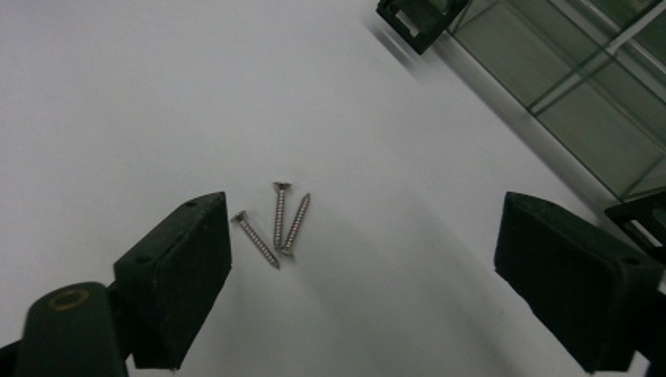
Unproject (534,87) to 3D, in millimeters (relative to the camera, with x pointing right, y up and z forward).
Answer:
(76, 38, 127)

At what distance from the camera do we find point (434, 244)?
0.414 feet

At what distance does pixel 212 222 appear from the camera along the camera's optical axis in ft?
0.268

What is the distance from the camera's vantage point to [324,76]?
14.2cm

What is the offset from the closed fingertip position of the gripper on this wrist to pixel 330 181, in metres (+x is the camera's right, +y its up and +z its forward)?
(-0.009, 0.009, 0.019)

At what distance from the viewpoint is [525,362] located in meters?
0.117

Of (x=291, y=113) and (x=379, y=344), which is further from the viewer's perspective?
(x=291, y=113)

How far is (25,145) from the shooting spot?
13.2 cm

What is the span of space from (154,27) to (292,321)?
0.135 m

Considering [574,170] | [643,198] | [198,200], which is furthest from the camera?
[574,170]

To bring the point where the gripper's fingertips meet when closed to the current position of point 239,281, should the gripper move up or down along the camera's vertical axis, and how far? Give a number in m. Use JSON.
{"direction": "down", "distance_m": 0.027}

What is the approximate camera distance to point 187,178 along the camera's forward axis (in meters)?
0.130

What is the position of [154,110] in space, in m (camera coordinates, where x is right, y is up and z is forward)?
(-0.072, 0.031, 0.137)

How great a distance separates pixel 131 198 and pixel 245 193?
4.3 centimetres

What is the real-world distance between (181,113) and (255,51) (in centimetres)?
4.1

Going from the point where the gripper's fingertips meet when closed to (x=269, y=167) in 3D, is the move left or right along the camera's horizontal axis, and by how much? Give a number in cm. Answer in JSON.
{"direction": "left", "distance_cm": 3.3}

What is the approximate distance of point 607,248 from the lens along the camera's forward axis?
64 millimetres

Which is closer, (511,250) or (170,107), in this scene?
(511,250)

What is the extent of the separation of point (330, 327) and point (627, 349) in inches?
3.17

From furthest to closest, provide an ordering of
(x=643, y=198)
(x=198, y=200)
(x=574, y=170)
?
(x=574, y=170)
(x=643, y=198)
(x=198, y=200)

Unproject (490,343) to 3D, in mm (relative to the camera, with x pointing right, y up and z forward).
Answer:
(55, -54, 118)

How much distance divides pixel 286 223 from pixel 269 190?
0.014 meters

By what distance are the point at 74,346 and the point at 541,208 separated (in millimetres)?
95

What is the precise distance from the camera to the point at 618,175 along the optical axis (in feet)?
0.401

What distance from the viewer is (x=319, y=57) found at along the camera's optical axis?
0.474 ft

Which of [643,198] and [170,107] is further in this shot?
[170,107]

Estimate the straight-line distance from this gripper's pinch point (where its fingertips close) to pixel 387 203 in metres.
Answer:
0.021
